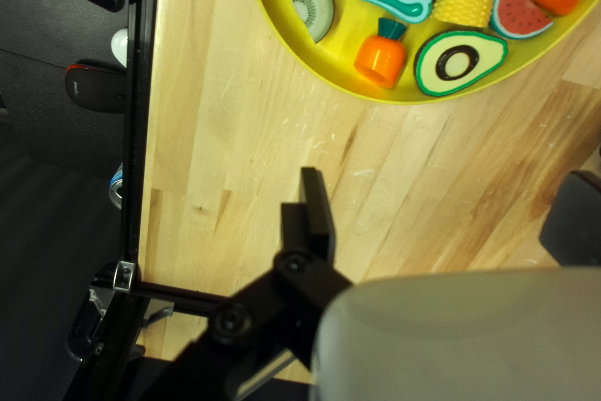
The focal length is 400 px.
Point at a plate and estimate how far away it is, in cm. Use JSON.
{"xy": [356, 90], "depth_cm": 31.3}
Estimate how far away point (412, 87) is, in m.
0.321
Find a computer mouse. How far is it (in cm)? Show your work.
Pixel: (96, 87)
Opposite edges: (92, 110), (99, 67)
Size in the image = √((99 - 92)² + (110 - 67)²) = 44 px
True size ≈ 6.3 cm
Distance = focal length · true size / size in the image = 400 · 6.3 / 44 = 57.3 cm
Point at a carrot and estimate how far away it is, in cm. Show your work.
Pixel: (381, 61)
Opposite edges: (363, 42), (404, 60)
Size in the image = √((404 - 363)² + (60 - 42)²) = 45 px
True size ≈ 3.3 cm
Distance = focal length · true size / size in the image = 400 · 3.3 / 45 = 29.3 cm
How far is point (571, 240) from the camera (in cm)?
13.5
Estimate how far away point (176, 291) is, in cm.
48.5
